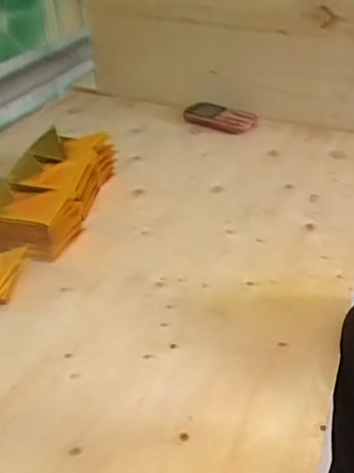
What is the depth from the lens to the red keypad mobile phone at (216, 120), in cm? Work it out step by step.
Edges: (183, 110), (256, 126)
Physical span across the view ≈ 13.7 cm
Apparent span = √((256 − 183)² + (126 − 110)²) = 75 px
Focal length ≈ 520 px
Depth = focal length × physical span ÷ apparent span = 520 × 13.7 ÷ 75 = 95.0 cm
